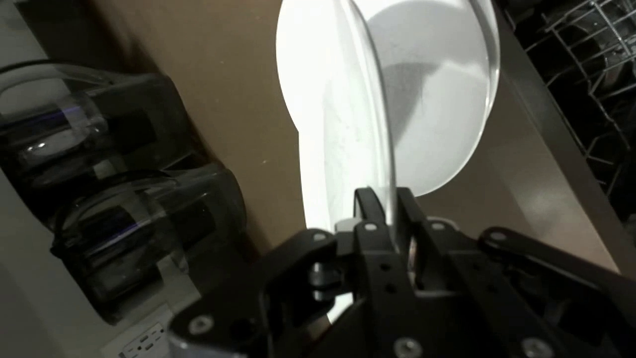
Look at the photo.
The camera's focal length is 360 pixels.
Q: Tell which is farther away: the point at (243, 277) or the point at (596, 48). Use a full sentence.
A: From the camera's viewpoint, the farther of the point at (243, 277) and the point at (596, 48) is the point at (596, 48).
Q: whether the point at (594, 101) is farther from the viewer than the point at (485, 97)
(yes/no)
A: Yes.
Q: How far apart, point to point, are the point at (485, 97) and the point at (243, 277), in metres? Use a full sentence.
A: The actual distance between the point at (485, 97) and the point at (243, 277) is close to 0.188 m.
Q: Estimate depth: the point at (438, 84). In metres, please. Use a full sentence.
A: Along the camera's viewing axis, the point at (438, 84) is 0.237 m out.
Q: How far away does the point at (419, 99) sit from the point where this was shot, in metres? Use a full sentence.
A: The distance between the lens and the point at (419, 99) is 0.250 m.
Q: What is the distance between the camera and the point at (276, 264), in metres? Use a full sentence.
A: Relative to the camera, the point at (276, 264) sits at a depth of 0.106 m.
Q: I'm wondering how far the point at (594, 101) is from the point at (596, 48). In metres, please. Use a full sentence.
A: Between the point at (596, 48) and the point at (594, 101), the distance is 0.067 m.
